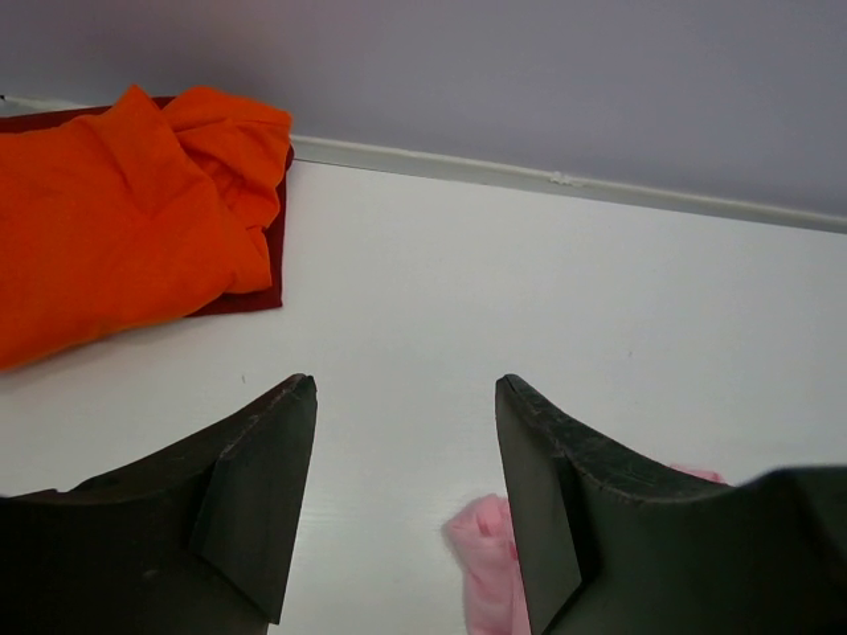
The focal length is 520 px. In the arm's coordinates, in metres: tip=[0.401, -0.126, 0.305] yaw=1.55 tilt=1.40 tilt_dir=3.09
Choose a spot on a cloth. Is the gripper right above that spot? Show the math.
Cloth: pixel (139, 205)
Going straight down, the gripper lands at: (346, 525)
Error right in the image ≈ -0.192 m
Error up in the image ≈ 0.236 m
Image right, in the arm's axes = (cos(yaw), sin(yaw)) = (cos(1.55), sin(1.55)) = (0.021, 1.000)
Image up, in the arm's axes = (-sin(yaw), cos(yaw)) = (-1.000, 0.021)
Move = error right × image right + error up × image up = -0.192 × (0.021, 1.000) + 0.236 × (-1.000, 0.021) = (-0.240, -0.187) m
New position = tip + move = (0.401, -0.126) + (-0.240, -0.187) = (0.161, -0.313) m
Length of the move = √((-0.240)² + (-0.187)²) = 0.304 m
Lined up (within 0.02 m)? 0.304 ≥ 0.02, so no
